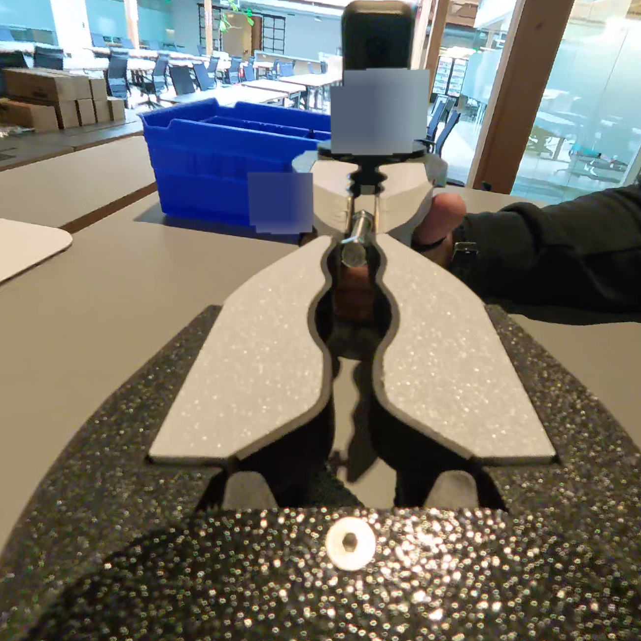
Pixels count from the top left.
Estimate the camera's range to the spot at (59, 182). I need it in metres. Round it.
0.48 metres
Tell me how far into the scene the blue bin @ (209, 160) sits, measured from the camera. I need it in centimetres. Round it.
39 centimetres
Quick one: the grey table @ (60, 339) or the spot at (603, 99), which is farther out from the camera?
the spot at (603, 99)
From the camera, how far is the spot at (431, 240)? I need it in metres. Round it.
0.24 metres
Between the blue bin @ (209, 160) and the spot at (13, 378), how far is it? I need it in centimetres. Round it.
25 centimetres
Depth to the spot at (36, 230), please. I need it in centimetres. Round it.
37 centimetres
